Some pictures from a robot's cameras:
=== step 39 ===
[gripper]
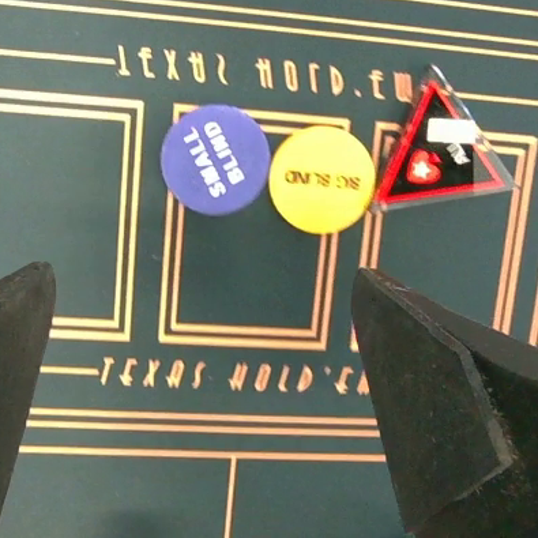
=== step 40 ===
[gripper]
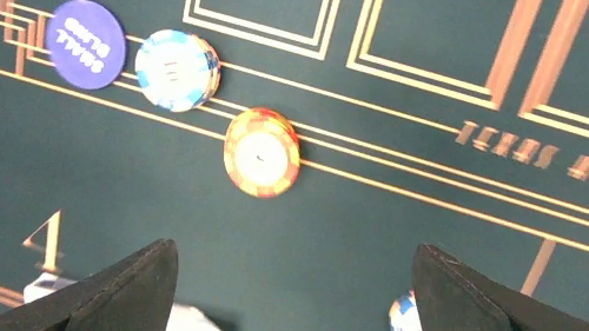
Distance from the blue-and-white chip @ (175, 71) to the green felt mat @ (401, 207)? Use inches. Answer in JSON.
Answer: {"estimate_in": 5.5}
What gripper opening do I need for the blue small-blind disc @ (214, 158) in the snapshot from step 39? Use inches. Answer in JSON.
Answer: {"estimate_in": 1.9}
